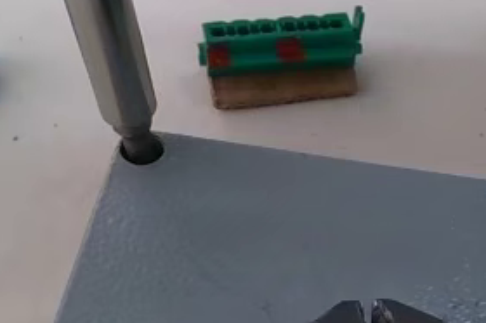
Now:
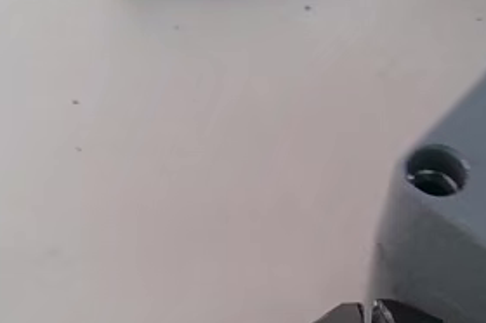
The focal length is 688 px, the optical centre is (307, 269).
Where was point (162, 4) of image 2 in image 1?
out of view
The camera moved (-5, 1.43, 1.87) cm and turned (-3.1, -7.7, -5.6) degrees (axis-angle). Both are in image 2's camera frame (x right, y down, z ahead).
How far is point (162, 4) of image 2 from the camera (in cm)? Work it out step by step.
In image 1: out of view, so can't triangulate
Estimated depth: about 17.6 cm
